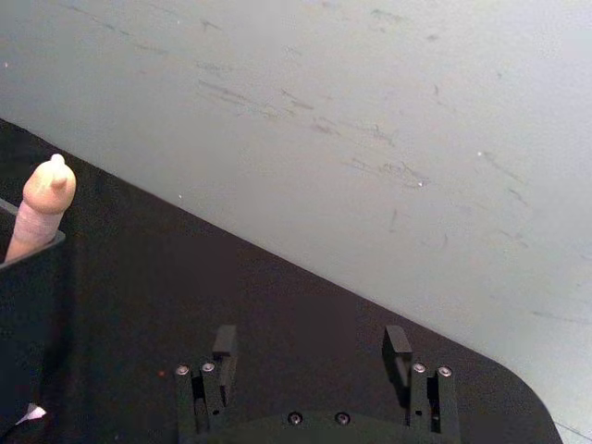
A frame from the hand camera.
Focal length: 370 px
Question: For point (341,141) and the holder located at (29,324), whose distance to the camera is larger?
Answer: point (341,141)

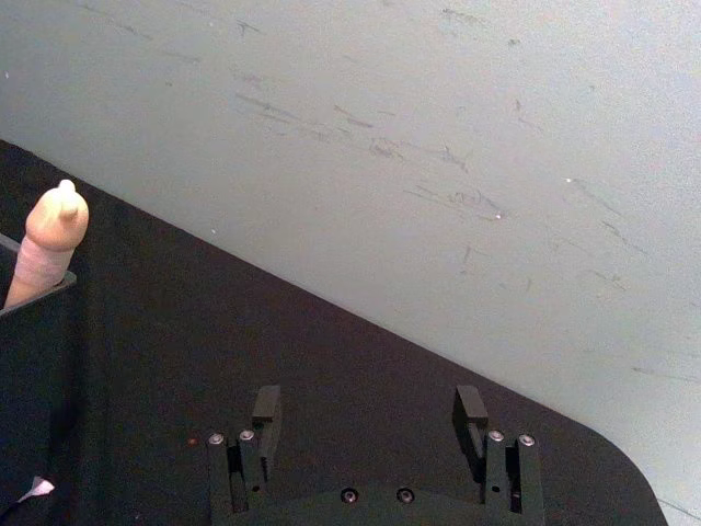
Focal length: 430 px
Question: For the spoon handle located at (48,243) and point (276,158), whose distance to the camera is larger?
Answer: point (276,158)

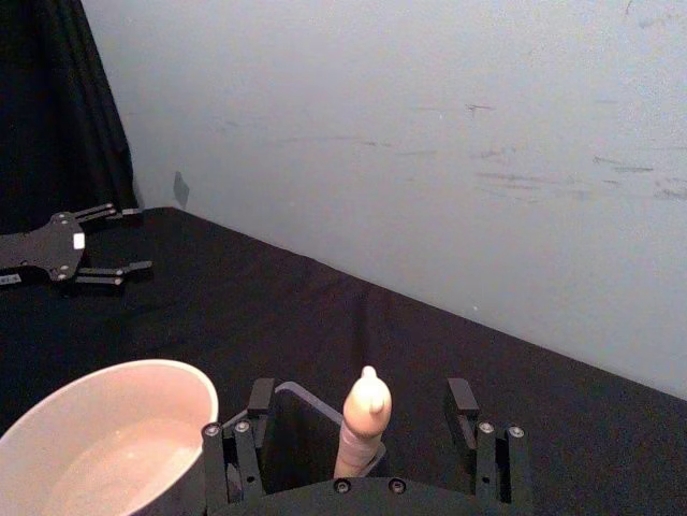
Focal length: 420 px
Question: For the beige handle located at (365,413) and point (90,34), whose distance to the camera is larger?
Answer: point (90,34)

